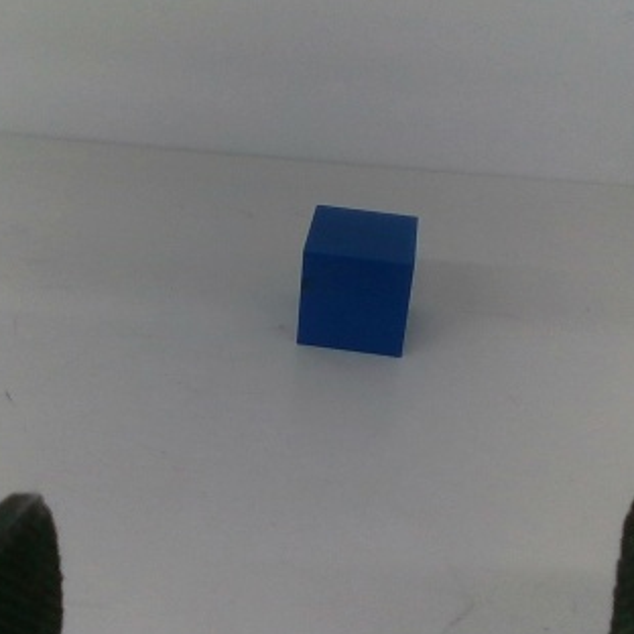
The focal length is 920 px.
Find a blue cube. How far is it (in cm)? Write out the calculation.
Position in the image: (360, 248)
Edge pixels: (347, 348), (364, 211)
Size in pixels = sqrt((364 - 347)**2 + (348 - 211)**2) = 138 px
Actual size ~ 6.9 cm
Distance from the camera = focal length * actual size / size in pixels = 920 * 6.9 / 138 = 46.0 cm
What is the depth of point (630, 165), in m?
0.643
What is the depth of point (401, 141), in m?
0.643
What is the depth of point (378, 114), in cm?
63.5
